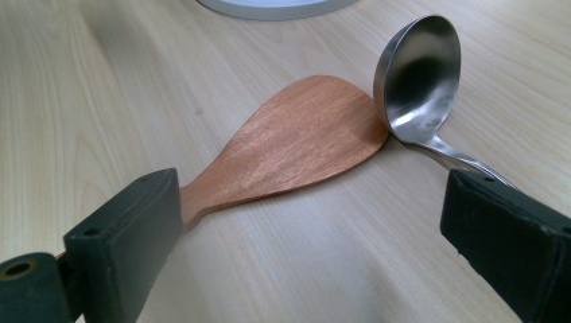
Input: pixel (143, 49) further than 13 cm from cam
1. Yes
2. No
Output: 1. Yes
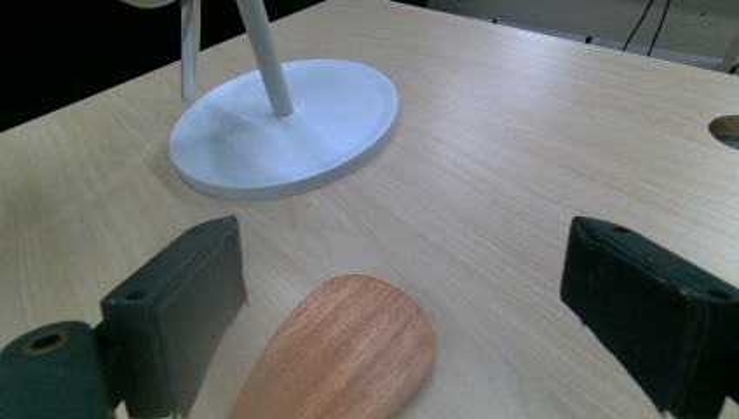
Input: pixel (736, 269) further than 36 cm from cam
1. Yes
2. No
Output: 2. No
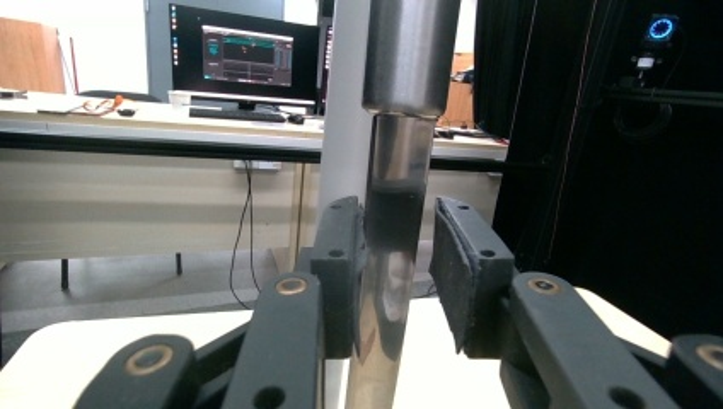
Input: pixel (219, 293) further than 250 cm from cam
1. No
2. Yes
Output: 1. No
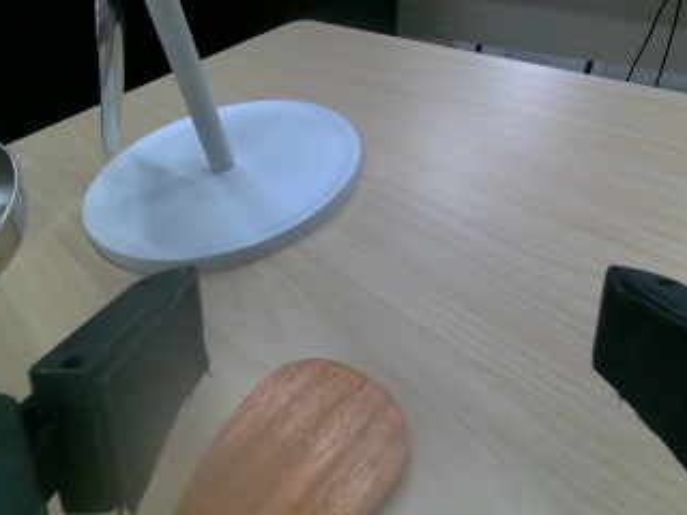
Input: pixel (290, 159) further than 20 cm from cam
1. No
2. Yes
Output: 2. Yes
